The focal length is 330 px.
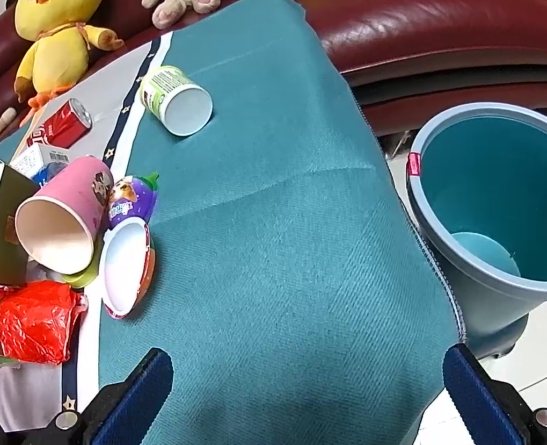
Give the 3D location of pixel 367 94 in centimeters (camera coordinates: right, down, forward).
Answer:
(19.0, -27.0, 63.4)

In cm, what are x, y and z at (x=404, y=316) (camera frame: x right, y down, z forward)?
(7.3, 5.2, 16.9)

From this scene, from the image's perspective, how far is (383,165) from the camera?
24.9 centimetres

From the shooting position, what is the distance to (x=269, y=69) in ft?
1.076

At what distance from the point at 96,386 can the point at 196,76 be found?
1.168 ft

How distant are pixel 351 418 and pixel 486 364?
54.8cm

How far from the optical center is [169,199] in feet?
0.871

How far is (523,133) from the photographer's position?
299 millimetres

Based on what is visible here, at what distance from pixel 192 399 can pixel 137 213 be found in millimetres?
151

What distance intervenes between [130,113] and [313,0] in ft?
1.647

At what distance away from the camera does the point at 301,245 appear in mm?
202

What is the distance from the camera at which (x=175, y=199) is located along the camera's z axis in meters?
0.264

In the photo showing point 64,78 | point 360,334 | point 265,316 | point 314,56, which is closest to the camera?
point 360,334

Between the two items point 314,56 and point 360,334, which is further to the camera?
point 314,56

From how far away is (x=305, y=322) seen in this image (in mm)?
176

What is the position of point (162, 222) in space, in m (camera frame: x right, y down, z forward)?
(-0.088, -0.001, 0.253)

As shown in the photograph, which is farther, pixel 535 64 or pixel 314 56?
pixel 535 64

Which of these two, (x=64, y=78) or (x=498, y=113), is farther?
(x=64, y=78)

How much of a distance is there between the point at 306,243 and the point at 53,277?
23.4 centimetres

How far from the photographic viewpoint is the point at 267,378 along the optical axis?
0.165 m

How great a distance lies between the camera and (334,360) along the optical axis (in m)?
0.160

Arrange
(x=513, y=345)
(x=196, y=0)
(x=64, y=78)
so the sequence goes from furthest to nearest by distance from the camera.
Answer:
(x=64, y=78) → (x=196, y=0) → (x=513, y=345)

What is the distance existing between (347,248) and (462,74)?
2.096ft
